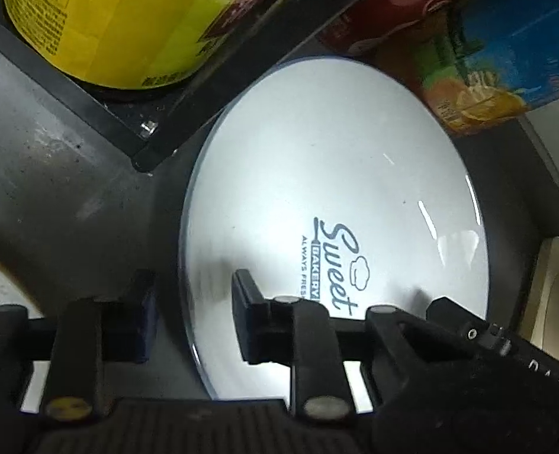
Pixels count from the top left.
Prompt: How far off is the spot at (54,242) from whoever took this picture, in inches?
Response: Looks like 6 inches.

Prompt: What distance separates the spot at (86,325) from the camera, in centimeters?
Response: It's 8 centimeters away.

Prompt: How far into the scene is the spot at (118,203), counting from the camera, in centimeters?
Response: Estimated at 17 centimeters.

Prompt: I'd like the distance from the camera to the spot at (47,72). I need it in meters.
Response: The camera is 0.14 meters from the spot at (47,72).

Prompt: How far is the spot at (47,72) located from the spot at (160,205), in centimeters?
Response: Straight line: 7 centimeters.

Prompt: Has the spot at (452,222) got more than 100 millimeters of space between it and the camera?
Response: Yes

